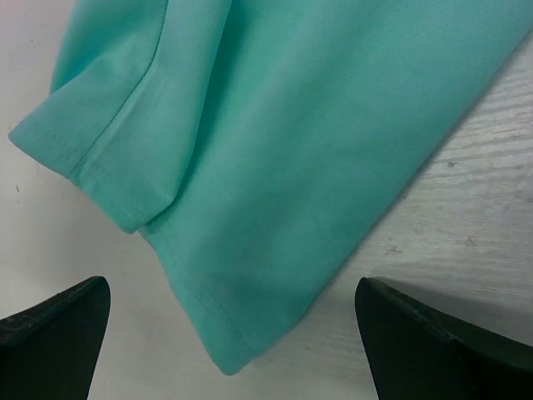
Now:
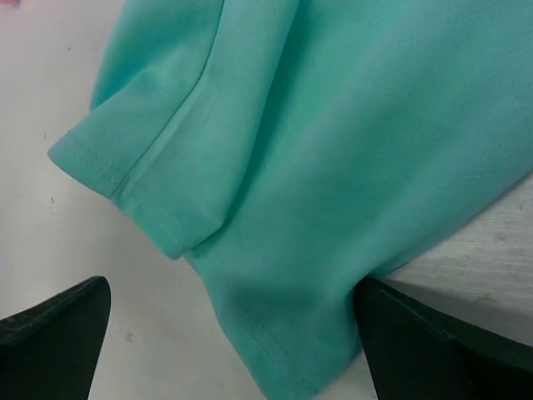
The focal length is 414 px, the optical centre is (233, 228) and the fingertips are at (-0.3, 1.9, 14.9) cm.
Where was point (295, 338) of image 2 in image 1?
[240, 305]
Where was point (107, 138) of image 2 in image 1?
[65, 121]
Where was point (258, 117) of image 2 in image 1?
[201, 98]
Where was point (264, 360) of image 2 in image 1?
[210, 325]
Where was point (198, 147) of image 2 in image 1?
[150, 128]
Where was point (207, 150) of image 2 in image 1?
[158, 130]
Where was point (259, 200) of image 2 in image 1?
[206, 175]
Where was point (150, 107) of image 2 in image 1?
[105, 91]
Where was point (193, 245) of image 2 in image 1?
[147, 220]
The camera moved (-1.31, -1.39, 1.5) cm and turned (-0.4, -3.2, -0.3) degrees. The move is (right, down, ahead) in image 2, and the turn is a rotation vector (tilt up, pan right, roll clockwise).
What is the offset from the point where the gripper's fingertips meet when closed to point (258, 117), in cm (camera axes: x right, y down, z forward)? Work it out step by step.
Same point in image 1: (201, 98)
Lens distortion: small
Corrected for the turn = (201, 98) rotated by (0.4, 3.2, 0.3) degrees = (225, 95)
Disparity in x = 225 − 258 = -33 px
Pixels from centre = 225 − 233 = -8 px
Depth = (focal length × move right − pixels from centre × move ahead) / disparity = (414 × (-1.31) − (-8) × 1.5) / (-33) = (-542.34 − (-12)) / (-33) = -530.34 / (-33) = 16.1 cm
Right of the camera = (x − centre x) × depth / focal length = (258 − 233) × 16.1 / 414 = 1.0 cm
Down from the camera = (y − centre y) × depth / focal length = (117 − 228) × 16.1 / 414 = -4.3 cm
From the fingertips = (right, down, depth) − fingertips = (1.0, -4.3, 16.1) − (-0.3, 1.9, 14.9) = (1.3, -6.2, 1.2) cm
Is that point where the fingertips would close? no
